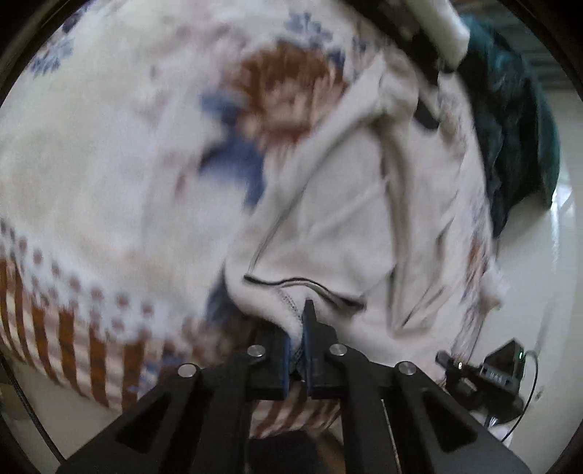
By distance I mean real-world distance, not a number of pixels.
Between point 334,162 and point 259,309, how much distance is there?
118 millimetres

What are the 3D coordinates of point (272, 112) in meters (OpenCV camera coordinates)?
(-0.010, -0.090, 0.131)

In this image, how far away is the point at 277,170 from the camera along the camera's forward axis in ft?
0.446

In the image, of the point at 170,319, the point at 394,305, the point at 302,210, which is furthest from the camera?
the point at 394,305

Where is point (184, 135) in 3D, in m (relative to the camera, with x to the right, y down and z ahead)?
(-0.061, -0.065, 0.110)

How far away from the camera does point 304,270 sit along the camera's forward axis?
0.149 meters

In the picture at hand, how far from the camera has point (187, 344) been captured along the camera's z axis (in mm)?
116

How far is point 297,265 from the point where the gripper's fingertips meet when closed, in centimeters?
2.8

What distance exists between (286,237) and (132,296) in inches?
4.02

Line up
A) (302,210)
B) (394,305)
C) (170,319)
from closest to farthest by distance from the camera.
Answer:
(170,319) < (302,210) < (394,305)

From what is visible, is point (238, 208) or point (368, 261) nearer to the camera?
point (238, 208)

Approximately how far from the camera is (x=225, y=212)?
0.403ft

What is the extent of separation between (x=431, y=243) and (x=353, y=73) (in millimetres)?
226

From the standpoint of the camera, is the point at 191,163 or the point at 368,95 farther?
the point at 368,95

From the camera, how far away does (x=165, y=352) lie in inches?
4.31

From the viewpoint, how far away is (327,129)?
0.478 feet

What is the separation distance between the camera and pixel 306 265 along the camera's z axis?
150 mm

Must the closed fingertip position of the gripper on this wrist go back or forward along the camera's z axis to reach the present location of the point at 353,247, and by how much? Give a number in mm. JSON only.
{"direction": "forward", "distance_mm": 41}

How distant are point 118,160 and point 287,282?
0.132 m

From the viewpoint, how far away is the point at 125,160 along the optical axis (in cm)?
9.8

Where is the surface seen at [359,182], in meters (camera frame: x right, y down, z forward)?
(0.059, -0.052, 0.172)

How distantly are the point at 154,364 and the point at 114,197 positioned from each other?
0.103m

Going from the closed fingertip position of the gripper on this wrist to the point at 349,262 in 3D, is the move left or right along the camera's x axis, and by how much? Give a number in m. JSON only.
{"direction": "right", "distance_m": 0.049}

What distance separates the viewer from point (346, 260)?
169mm

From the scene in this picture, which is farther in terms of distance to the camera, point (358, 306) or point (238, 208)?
point (358, 306)

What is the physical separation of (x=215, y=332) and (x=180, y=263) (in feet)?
0.152

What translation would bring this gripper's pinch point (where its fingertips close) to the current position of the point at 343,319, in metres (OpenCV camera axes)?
(0.046, 0.026, 0.042)
